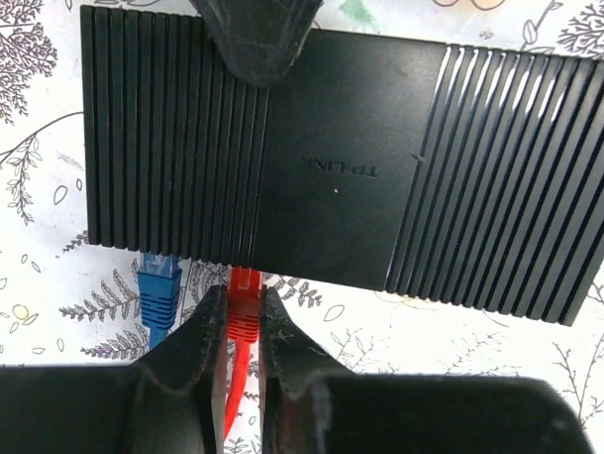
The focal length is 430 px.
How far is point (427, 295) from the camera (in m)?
0.118
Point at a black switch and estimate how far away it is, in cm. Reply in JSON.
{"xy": [342, 178], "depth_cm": 11.0}
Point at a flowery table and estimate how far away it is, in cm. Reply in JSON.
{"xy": [5, 228], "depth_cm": 16.5}
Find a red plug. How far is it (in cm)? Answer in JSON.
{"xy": [244, 297], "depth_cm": 13.9}
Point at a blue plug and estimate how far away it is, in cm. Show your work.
Pixel: (159, 287)
Endpoints: (140, 299), (177, 304)
Size in pixels = sqrt((177 - 140)^2 + (304 - 299)^2) = 37 px
True size: about 1.3 cm
Depth = focal length * true size / size in pixels = 430 * 1.3 / 37 = 15.1 cm
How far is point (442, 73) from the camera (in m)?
0.098
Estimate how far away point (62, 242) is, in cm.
16.3
